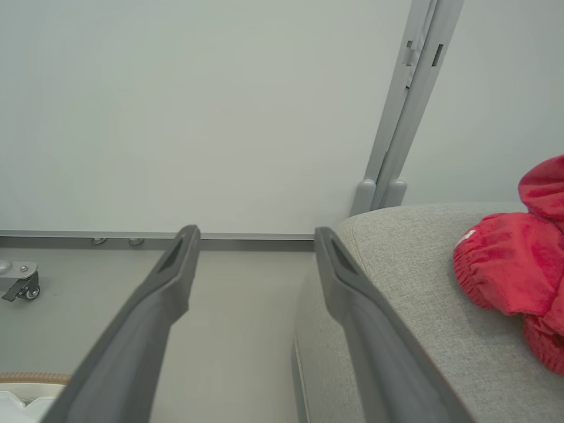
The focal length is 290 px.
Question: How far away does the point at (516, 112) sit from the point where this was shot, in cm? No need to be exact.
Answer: 58 centimetres.

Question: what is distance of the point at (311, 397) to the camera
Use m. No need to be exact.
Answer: 0.35 metres.

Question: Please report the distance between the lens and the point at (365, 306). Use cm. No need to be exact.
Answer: 8 centimetres.

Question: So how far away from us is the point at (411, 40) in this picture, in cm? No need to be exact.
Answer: 50 centimetres.

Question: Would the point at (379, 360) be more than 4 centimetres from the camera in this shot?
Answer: Yep.

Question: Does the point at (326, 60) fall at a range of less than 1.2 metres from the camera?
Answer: Yep.

